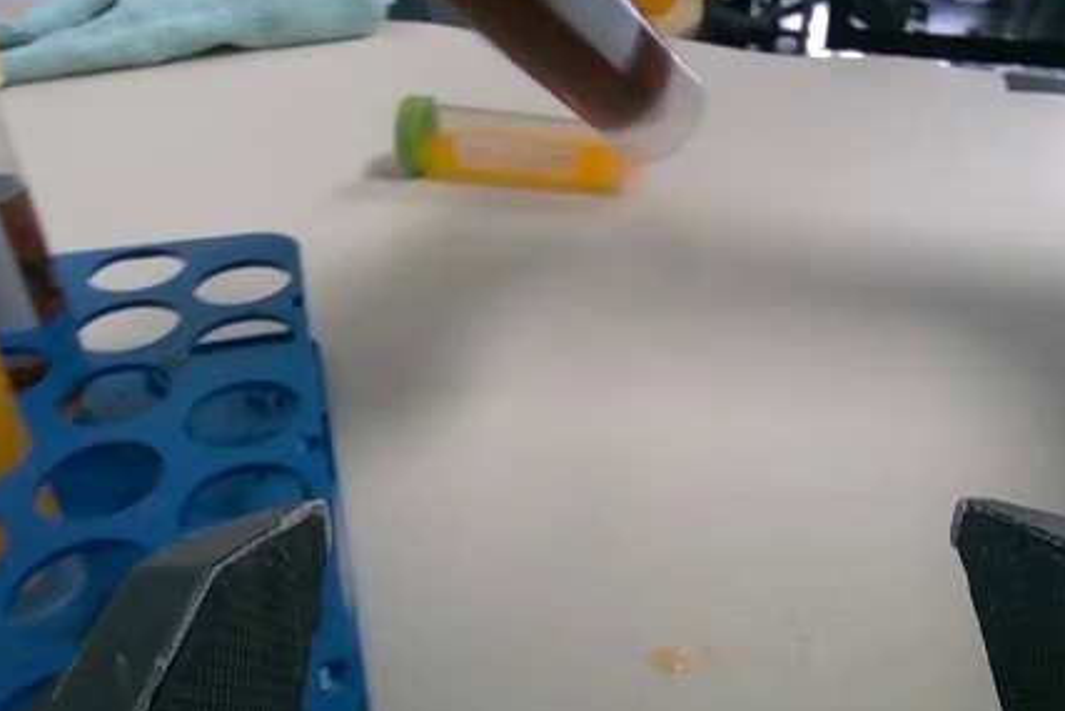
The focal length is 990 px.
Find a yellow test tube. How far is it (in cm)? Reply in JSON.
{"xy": [442, 140], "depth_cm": 44.6}
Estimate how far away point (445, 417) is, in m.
0.31
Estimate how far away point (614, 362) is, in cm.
33.0
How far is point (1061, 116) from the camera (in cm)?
53.1
